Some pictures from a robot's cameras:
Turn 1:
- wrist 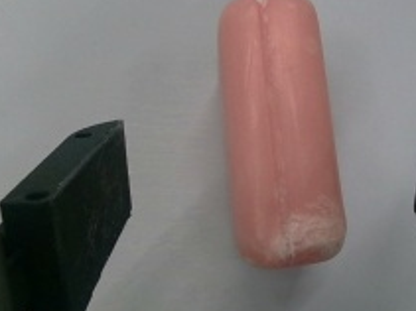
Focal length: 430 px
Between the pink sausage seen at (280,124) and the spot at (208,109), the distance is 6.1 cm.
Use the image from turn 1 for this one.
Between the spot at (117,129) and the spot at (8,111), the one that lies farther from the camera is the spot at (8,111).
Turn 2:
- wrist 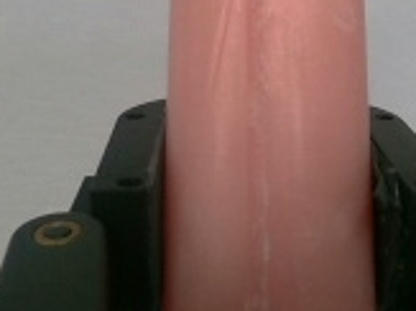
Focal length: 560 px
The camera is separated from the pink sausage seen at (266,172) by 8.1 cm.
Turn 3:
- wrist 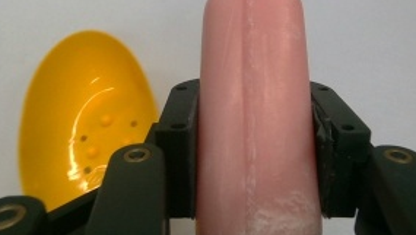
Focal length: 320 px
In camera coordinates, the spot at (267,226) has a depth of 7.7 cm.
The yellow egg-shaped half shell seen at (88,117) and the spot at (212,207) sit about 14.4 cm from each other.
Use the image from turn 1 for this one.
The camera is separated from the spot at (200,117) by 16.8 cm.
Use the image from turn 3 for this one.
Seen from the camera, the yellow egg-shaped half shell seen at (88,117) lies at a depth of 20.3 cm.
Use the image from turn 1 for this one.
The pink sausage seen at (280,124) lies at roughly 11.1 cm from the camera.
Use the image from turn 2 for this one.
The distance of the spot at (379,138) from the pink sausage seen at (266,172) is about 2.6 cm.
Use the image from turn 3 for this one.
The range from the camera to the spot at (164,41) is 25.2 cm.
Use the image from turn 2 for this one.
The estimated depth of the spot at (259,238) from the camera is 8.0 cm.
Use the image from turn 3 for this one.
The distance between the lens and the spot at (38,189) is 16.9 cm.
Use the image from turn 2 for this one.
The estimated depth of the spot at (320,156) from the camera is 8.2 cm.
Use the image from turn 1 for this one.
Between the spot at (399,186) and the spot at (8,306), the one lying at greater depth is the spot at (399,186).
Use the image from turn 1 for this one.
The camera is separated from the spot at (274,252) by 10.5 cm.
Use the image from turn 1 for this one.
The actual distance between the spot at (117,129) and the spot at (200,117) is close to 6.7 cm.
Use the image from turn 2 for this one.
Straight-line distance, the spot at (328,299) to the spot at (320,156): 2.1 cm.
